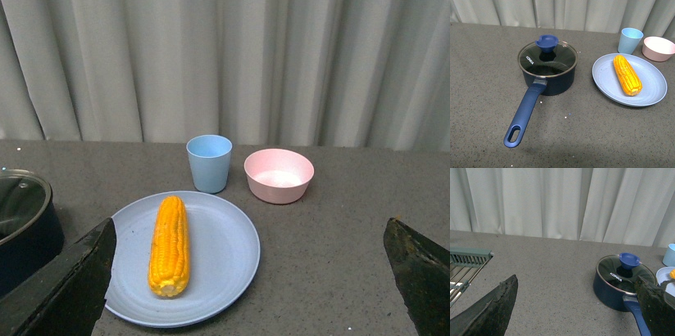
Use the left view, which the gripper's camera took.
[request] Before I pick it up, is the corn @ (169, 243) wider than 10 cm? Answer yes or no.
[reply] No.
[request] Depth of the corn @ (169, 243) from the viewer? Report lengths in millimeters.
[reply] 406 mm.
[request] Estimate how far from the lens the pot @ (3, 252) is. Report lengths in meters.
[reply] 0.368 m.
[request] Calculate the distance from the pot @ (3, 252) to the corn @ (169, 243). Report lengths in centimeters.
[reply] 18.7 cm.
